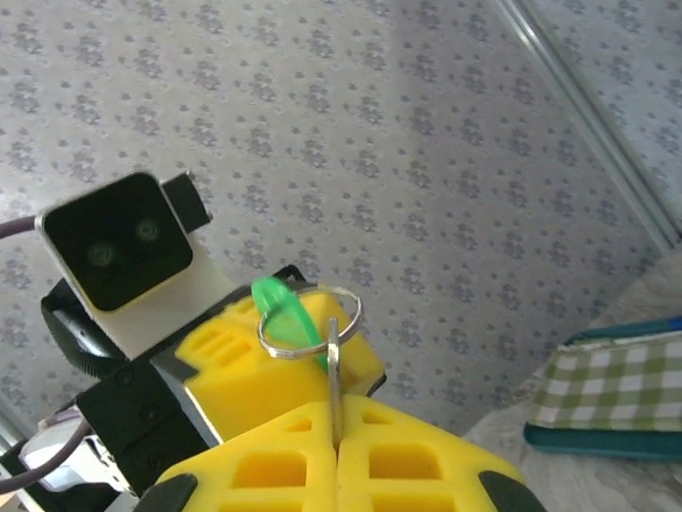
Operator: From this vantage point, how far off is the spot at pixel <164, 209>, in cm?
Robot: The depth is 16.9 cm.
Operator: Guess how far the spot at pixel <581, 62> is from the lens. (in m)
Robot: Somewhere near 0.738 m.
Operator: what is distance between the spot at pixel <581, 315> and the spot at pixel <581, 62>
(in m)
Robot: Around 0.425 m.
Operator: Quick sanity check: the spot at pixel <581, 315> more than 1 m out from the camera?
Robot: no
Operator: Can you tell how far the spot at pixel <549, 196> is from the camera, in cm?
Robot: Maybe 78.6 cm.
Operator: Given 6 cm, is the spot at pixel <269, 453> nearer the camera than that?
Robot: no
